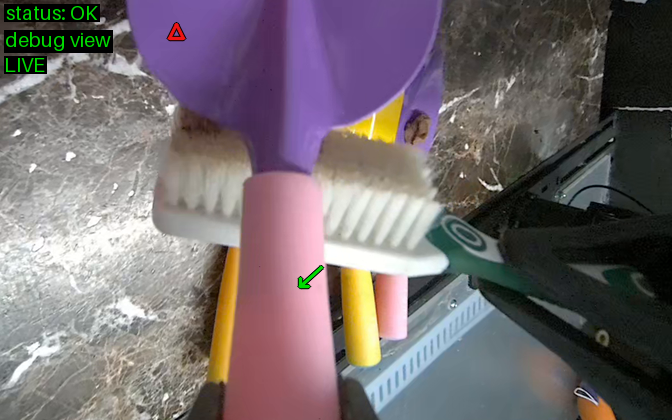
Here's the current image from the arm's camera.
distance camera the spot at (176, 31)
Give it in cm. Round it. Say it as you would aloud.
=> Nine centimetres
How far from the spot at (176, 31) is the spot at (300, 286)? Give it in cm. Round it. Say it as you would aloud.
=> Six centimetres
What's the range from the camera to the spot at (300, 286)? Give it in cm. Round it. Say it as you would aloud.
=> Eight centimetres
